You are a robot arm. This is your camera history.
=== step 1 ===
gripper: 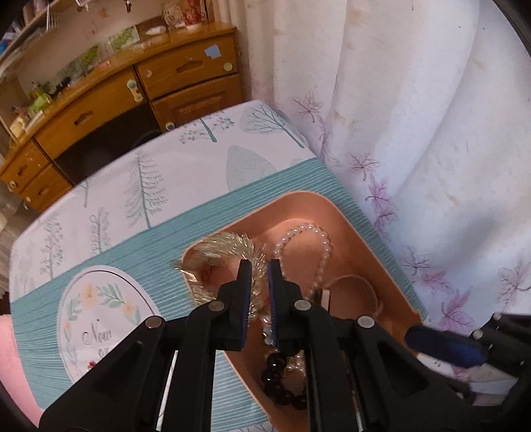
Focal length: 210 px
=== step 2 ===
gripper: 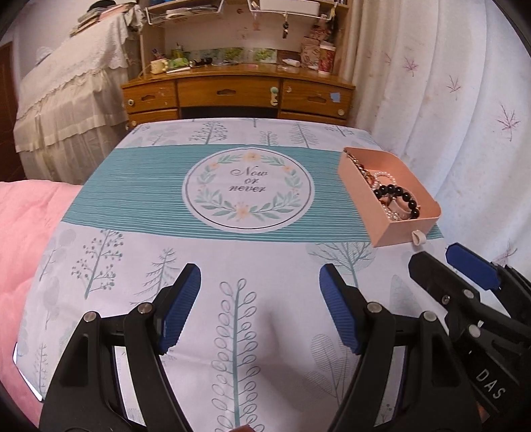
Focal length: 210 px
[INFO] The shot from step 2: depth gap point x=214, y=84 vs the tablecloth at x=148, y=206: 52.3 cm
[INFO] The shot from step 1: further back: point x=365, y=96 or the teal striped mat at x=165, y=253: point x=365, y=96
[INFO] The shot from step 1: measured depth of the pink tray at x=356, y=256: 16.4 cm
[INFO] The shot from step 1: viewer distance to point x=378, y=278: 14.6 cm
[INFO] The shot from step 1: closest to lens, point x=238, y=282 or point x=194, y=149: point x=238, y=282
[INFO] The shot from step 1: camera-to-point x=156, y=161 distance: 25.5 cm
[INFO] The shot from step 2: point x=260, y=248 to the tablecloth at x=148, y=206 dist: 17.6 cm
